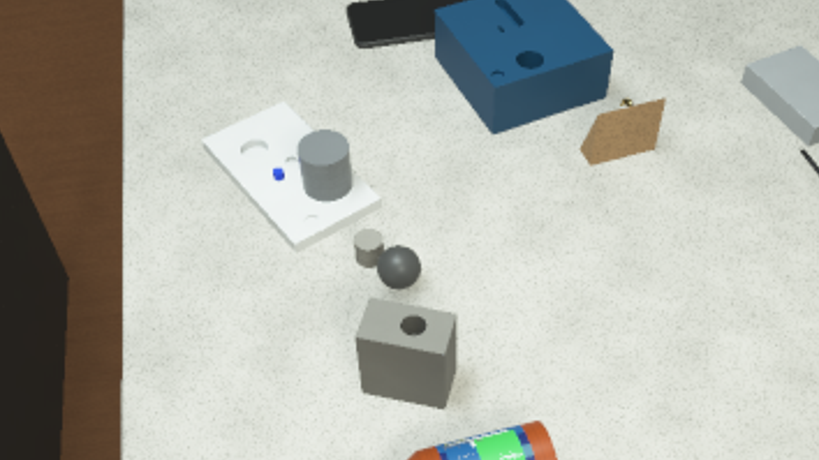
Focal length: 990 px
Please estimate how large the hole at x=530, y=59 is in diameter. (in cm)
3
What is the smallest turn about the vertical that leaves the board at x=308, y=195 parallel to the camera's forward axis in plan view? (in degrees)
34
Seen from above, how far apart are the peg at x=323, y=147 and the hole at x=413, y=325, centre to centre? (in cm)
22
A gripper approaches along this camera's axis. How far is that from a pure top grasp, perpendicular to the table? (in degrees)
42
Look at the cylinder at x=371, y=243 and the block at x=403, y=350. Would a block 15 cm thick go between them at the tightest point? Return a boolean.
False
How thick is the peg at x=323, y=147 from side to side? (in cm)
5
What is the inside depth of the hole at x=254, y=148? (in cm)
1
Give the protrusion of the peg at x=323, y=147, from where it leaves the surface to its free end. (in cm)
4
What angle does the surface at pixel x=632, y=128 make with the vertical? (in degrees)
0
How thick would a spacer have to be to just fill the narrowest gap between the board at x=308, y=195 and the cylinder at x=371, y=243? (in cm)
3
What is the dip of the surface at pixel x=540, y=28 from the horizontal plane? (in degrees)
0
